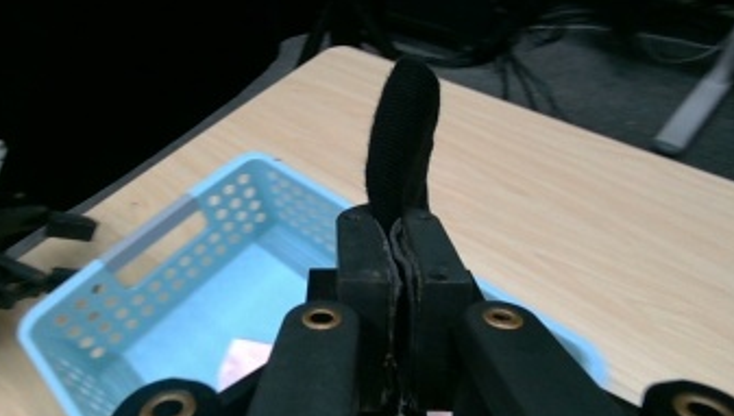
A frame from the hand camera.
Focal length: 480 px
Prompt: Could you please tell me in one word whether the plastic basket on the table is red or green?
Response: Blue

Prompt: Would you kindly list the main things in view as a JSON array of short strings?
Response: ["black gripper", "dark fabric item", "light blue basket", "pale pink item", "wooden table", "cables"]

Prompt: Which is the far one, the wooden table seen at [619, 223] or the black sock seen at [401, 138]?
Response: The wooden table.

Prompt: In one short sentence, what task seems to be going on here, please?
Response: A gripper is holding a dark fabric item near a basket, perhaps to put it in or take it out.

